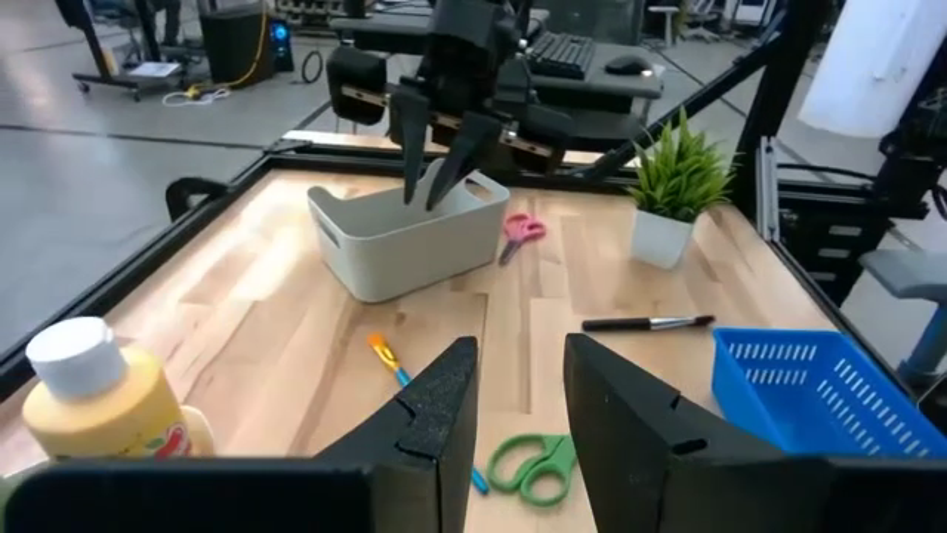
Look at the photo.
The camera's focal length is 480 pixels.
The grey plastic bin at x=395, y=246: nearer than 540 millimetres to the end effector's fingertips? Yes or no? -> yes
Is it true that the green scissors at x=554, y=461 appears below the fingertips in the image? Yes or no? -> Yes.
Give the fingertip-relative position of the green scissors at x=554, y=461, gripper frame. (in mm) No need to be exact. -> My fingers reach the green scissors at x=554, y=461 once I move 43 millimetres to the right, 187 millimetres down and 176 millimetres forward.
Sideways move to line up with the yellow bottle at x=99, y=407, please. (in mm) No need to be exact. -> The left/right gap between the gripper fingers and the yellow bottle at x=99, y=407 measures 164 millimetres to the left.
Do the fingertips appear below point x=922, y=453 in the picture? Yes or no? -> No.
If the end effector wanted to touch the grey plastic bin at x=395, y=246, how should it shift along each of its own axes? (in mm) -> Using the gripper's own axes, the move from the fingertips to the grey plastic bin at x=395, y=246 is 88 millimetres to the left, 77 millimetres down and 336 millimetres forward.
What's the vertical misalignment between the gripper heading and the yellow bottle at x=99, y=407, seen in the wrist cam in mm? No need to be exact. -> In the gripper's frame, the yellow bottle at x=99, y=407's up/down displacement from the approach line is 63 millimetres down.
